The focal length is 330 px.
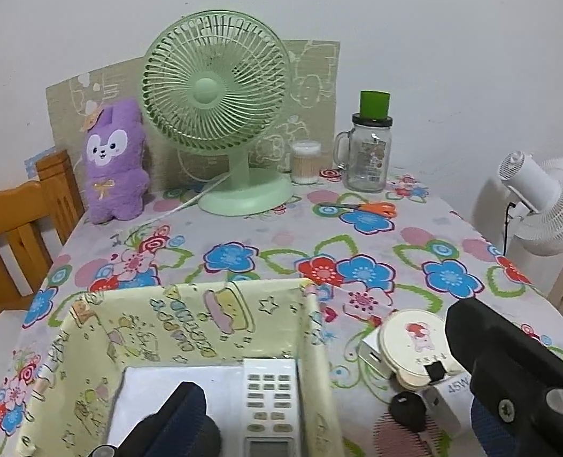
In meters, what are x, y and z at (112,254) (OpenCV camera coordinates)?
(-0.264, 0.029, 0.464)

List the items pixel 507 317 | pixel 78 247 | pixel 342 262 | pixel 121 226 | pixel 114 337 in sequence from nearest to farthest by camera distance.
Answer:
pixel 114 337 < pixel 507 317 < pixel 342 262 < pixel 78 247 < pixel 121 226

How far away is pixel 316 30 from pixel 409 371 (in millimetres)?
608

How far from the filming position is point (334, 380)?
260 mm

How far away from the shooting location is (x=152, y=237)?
1.628 feet

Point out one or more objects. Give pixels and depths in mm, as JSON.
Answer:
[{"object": "round cream case", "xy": [416, 349], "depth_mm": 242}, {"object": "black car key", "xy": [408, 411], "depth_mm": 218}, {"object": "white remote", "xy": [271, 416], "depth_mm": 206}, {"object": "pale yellow cartoon-print box", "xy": [226, 312], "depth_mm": 237}]

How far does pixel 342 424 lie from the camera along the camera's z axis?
0.725ft

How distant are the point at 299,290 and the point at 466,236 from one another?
14.02 inches

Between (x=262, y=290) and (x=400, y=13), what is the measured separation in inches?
25.31

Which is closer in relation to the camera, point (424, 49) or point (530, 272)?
point (424, 49)

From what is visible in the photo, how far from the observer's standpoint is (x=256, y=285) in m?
0.23

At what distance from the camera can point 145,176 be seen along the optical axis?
0.56 meters

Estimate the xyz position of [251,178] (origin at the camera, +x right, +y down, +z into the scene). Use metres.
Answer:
(-0.058, -0.095, 0.612)

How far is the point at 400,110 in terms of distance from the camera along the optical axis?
2.183ft

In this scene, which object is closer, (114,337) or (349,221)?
(114,337)

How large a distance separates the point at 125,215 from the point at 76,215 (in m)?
0.16

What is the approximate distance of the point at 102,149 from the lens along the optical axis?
1.705 ft

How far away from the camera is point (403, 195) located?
1.911 ft
